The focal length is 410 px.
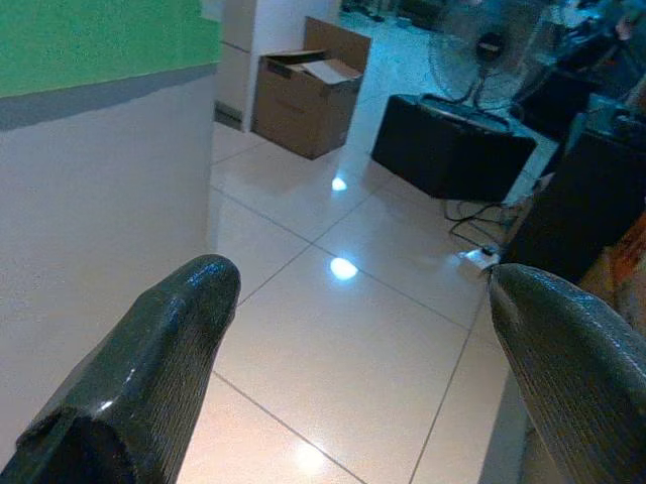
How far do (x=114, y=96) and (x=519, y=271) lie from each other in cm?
47.4

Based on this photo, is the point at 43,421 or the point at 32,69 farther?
the point at 32,69

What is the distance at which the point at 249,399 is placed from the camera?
825mm

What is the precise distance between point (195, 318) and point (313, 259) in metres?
1.076

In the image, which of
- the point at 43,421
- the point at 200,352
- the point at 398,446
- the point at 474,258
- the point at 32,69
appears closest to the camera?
the point at 43,421

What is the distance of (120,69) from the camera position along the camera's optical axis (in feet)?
1.407

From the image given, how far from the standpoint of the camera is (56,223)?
0.455m

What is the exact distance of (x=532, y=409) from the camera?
0.277 feet

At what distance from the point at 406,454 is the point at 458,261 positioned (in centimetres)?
67.1

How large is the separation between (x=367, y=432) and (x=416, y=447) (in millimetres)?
103

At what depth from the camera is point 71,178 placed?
1.456ft

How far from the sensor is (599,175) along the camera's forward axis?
3.175 ft

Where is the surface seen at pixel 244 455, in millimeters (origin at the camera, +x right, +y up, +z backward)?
(-150, -392, -751)

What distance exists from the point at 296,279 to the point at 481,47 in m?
0.995

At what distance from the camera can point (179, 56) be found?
48.7 cm

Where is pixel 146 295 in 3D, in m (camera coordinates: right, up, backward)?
(-0.034, -0.010, -0.078)

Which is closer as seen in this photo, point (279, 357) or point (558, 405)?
point (558, 405)

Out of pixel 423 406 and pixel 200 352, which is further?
pixel 423 406

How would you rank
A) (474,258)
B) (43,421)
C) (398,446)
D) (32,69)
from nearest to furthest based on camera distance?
(43,421) < (32,69) < (398,446) < (474,258)

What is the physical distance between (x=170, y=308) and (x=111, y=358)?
0.013 meters

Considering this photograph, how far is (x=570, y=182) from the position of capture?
1.007m

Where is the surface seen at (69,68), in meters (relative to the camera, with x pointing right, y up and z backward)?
(-0.243, 0.167, -0.383)

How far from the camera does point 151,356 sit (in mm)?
64
